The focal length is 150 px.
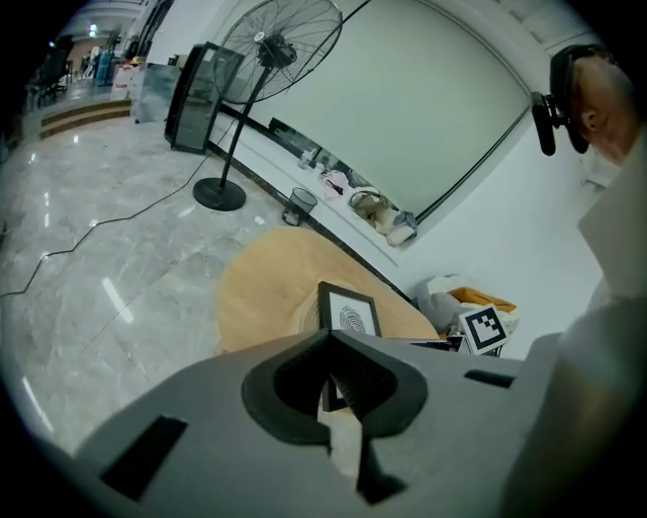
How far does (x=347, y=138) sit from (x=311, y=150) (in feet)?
1.091

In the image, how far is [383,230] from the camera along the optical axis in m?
1.270

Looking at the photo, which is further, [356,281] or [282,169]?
[282,169]

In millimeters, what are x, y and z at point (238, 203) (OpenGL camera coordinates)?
(-655, 384, -1015)

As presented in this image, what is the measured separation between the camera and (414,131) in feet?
3.093

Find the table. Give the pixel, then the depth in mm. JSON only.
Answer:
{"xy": [263, 289], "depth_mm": 316}

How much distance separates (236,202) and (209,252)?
46.9cm

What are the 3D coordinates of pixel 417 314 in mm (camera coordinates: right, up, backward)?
(448, -290, -667)

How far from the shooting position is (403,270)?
1387mm

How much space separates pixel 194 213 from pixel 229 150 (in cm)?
47.2

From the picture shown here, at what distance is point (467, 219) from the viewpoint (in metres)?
0.978

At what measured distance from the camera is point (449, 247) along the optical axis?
1.141 m

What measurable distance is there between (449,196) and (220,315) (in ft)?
5.564

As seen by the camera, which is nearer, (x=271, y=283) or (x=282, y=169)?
(x=271, y=283)

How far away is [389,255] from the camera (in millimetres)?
1352

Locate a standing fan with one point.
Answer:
(279, 46)

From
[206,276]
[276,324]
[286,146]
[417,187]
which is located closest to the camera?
[276,324]

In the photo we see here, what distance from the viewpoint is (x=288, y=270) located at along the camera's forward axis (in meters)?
0.390

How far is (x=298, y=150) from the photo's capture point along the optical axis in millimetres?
1328
